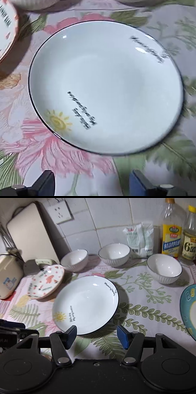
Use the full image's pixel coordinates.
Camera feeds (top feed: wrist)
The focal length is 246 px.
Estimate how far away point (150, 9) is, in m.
0.407
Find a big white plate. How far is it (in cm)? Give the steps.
Position in the image: (106, 87)
Endpoints: (28, 75), (183, 101)
Size in the image = √((183 - 28)² + (101 - 75)²) = 157 px
Real size ≈ 19.9 cm
Distance = focal length × real size / size in the image = 246 × 19.9 / 157 = 31.2 cm
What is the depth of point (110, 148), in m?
0.285
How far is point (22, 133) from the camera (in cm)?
30.2
